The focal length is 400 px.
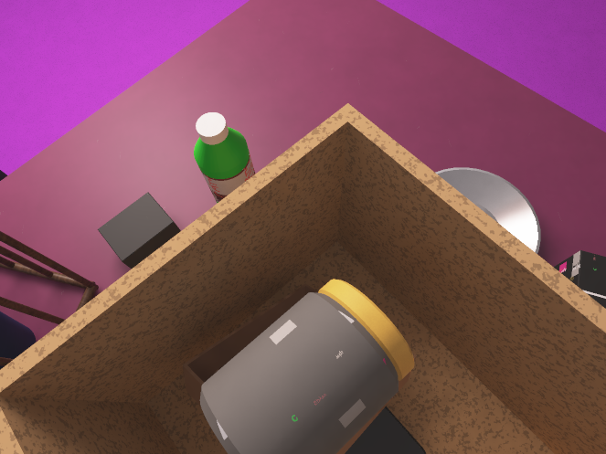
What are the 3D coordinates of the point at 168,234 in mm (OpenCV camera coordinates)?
(-159, 9, 467)

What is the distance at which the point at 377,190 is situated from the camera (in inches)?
12.58

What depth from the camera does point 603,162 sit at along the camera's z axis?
1.697 feet

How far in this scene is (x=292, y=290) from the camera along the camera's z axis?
0.460 meters

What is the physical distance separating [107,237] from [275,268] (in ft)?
0.679

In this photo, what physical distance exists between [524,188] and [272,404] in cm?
43.6

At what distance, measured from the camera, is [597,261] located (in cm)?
38.8

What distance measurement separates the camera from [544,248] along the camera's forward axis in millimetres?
472

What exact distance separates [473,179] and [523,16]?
1.350 meters

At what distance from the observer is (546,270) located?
0.236 m

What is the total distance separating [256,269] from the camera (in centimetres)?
36.3

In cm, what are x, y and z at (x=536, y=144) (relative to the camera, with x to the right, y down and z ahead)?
(30.1, -10.5, 53.2)

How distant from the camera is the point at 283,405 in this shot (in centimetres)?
21.3

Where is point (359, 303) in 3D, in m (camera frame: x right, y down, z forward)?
(0.034, 0.046, 0.241)

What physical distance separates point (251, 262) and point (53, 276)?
0.939 ft

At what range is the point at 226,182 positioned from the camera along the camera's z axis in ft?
1.451

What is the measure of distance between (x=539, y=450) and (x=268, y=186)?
1.199 ft
